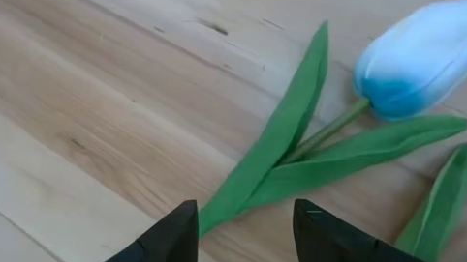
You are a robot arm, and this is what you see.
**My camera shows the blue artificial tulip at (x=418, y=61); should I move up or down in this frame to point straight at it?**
up

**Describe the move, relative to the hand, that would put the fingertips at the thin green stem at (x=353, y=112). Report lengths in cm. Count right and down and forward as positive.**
[+4.3, -3.1, +2.7]

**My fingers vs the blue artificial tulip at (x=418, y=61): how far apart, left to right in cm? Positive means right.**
+5.8

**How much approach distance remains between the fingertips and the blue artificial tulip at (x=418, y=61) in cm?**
1.5

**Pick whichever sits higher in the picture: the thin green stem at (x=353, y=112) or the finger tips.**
the thin green stem at (x=353, y=112)

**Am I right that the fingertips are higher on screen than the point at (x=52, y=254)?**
yes

